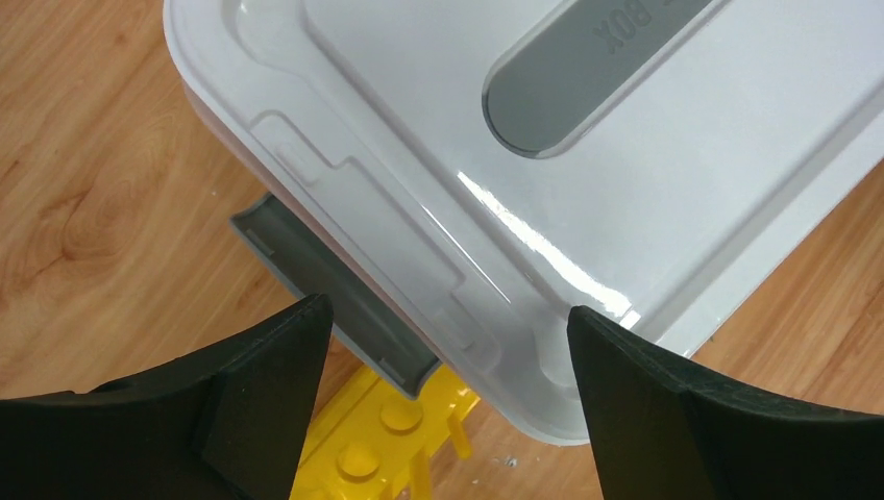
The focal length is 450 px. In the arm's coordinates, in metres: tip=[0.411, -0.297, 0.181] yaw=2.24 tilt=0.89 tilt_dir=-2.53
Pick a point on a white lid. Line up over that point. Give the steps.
White lid: pixel (639, 226)
Spot straight below the gripper: (447, 310)
Error right in the image ~ 0.068 m
Error up in the image ~ 0.029 m
Image right, in the arm's axes = (cos(yaw), sin(yaw)) = (cos(2.24), sin(2.24)) = (-0.620, 0.784)
Image up, in the arm's axes = (-sin(yaw), cos(yaw)) = (-0.784, -0.620)
Move = error right * image right + error up * image up = 0.068 * (-0.620, 0.784) + 0.029 * (-0.784, -0.620) = (-0.065, 0.035) m
New position = tip + move = (0.411, -0.297) + (-0.065, 0.035) = (0.346, -0.262) m
Length of the move = sqrt((-0.065)**2 + 0.035**2) = 0.074 m
Lined up before the move (within 0.02 m)? 0.074 >= 0.02, so no
